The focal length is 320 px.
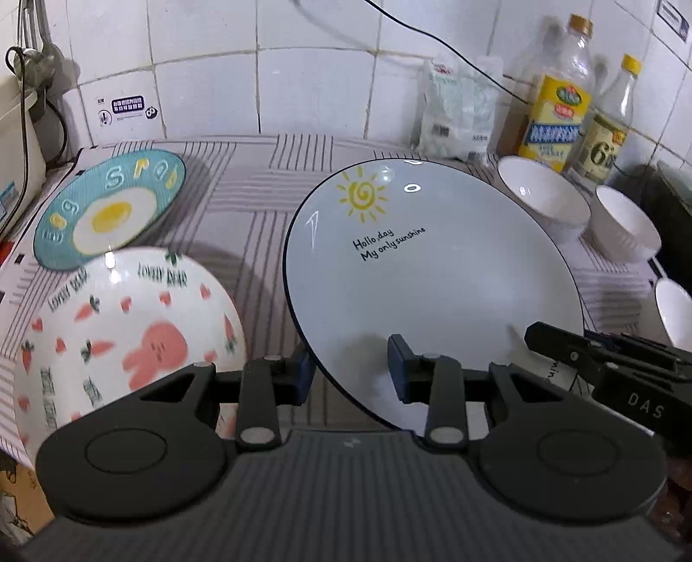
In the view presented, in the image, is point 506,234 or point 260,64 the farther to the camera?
point 260,64

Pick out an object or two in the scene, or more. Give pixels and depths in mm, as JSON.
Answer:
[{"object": "egg plate", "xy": [108, 208], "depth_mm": 290}, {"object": "striped cloth", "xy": [242, 199], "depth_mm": 316}, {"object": "rabbit plate", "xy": [121, 342], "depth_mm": 192}, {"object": "sun plate", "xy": [433, 277], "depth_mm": 207}]

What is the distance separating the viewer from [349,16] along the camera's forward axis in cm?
30.2

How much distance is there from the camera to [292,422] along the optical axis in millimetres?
179

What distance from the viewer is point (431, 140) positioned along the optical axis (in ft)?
1.266

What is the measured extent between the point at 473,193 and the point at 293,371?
19.2 centimetres

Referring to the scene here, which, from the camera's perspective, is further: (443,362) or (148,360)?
(148,360)

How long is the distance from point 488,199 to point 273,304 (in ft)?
0.594

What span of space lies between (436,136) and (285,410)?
353mm

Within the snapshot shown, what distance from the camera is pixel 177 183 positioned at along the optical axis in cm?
29.4

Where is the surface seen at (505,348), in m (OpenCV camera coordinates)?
(0.099, 0.052, 0.183)

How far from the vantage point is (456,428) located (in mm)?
62

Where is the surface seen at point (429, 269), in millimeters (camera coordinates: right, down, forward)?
(53, 2, 209)

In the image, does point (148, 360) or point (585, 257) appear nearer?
point (148, 360)

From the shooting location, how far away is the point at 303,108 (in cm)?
39.6

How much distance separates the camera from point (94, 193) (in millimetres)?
301

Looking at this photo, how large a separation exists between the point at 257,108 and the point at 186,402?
0.415m

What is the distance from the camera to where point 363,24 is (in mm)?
312
